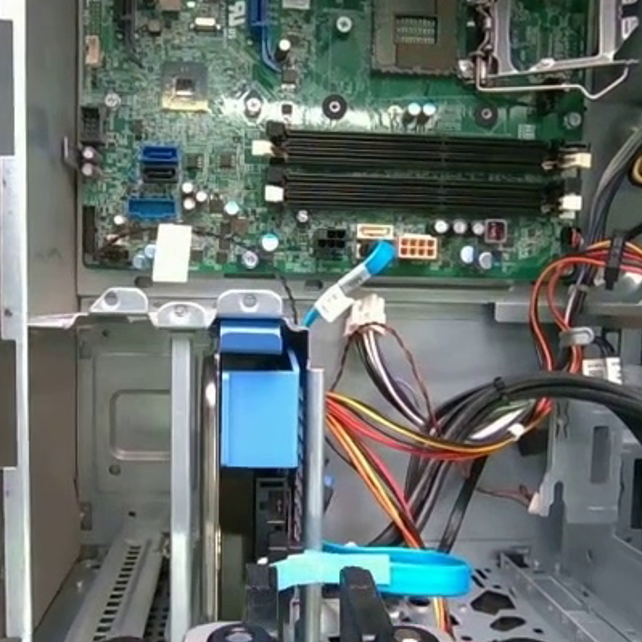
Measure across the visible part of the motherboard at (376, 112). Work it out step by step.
True span ≈ 24.2 cm
Opposite edges: (80, 107), (580, 117)
Apparent span = √((580 - 80)² + (117 - 107)²) = 500 px
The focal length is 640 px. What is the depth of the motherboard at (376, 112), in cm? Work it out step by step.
Depth = focal length × true span / apparent span = 640 × 24.2 / 500 = 31.0 cm
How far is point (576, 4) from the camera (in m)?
0.310
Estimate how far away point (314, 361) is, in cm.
32.7
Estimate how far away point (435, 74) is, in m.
0.308
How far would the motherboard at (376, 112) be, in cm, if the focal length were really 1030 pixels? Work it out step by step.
Depth = focal length × true span / apparent span = 1030 × 24.2 / 500 = 49.9 cm
